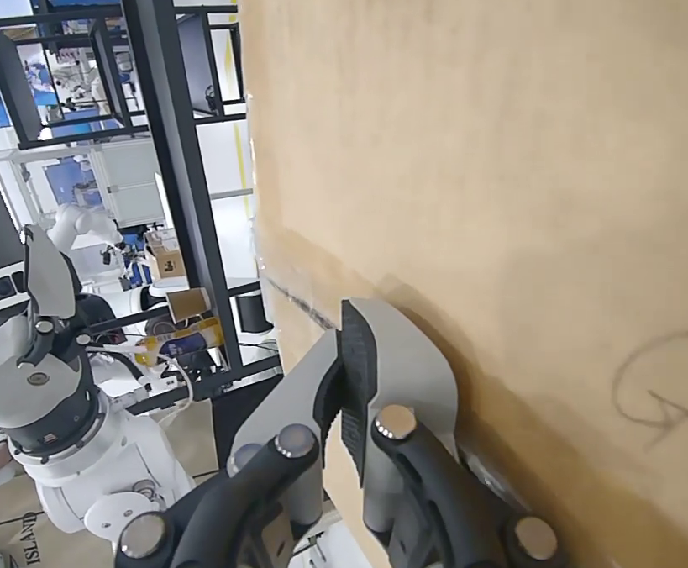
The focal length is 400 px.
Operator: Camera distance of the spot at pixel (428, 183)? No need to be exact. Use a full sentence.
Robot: The z-distance from the camera to the spot at pixel (428, 183) is 8 cm.
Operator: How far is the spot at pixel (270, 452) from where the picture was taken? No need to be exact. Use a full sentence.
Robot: Seen from the camera, the spot at pixel (270, 452) lies at a depth of 8 cm.
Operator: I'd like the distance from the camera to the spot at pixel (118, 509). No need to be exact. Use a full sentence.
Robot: The z-distance from the camera to the spot at pixel (118, 509) is 31 cm.
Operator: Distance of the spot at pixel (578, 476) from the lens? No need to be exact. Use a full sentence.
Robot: The spot at pixel (578, 476) appears at a camera distance of 7 cm.
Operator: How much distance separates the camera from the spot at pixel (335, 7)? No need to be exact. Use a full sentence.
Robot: The estimated depth of the spot at pixel (335, 7) from the camera is 9 cm.
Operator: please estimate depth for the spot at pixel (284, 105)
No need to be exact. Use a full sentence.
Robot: Seen from the camera, the spot at pixel (284, 105) lies at a depth of 13 cm.
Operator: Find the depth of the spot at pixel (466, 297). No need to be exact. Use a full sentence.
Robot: The camera sees the spot at pixel (466, 297) at a depth of 8 cm.
